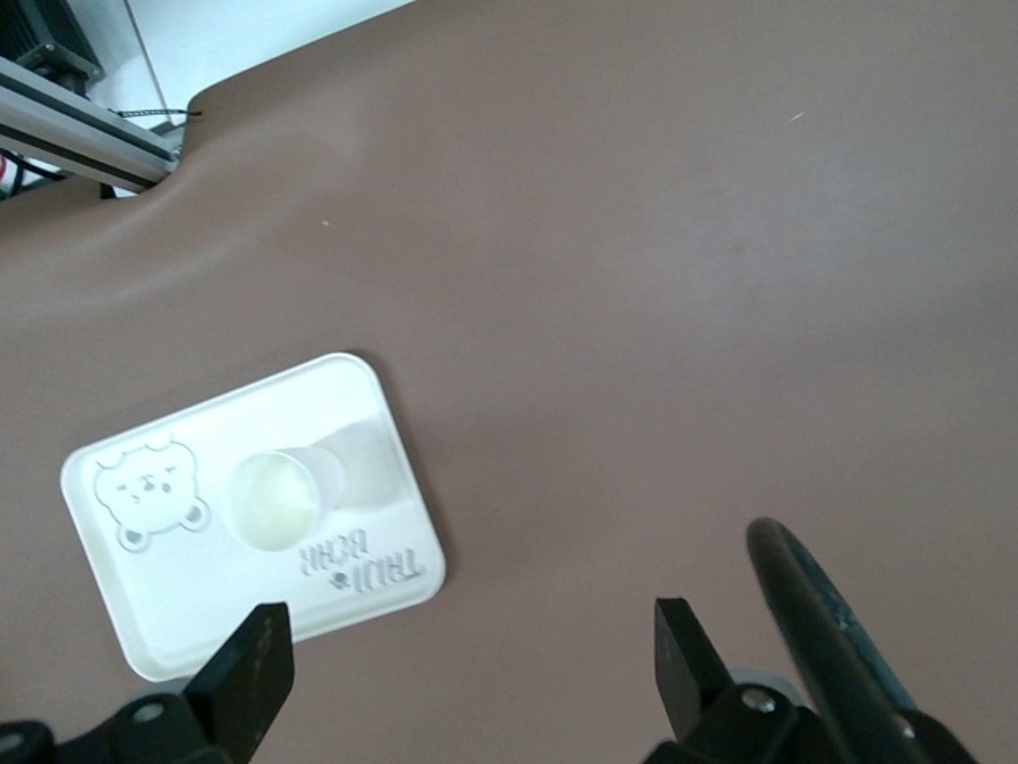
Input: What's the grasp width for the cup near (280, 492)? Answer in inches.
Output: ~3.8in
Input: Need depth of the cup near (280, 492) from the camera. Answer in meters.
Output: ~0.514m
